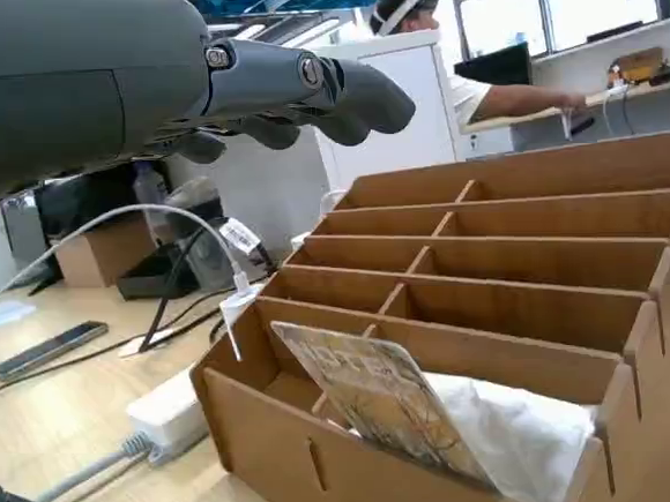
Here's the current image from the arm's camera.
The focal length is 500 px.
Q1. Tell me by how much pixel (x=410, y=20) is farther from the camera than pixel (x=307, y=294). [inches] No need to be exact.
A1. 42 inches.

Q2. What is the depth value of pixel (x=567, y=203)? [inches] No need to be exact.
A2. 8 inches.

Q3. Pixel (x=410, y=20) and pixel (x=403, y=246): distance? [inches] No need to be exact.
A3. 50 inches.

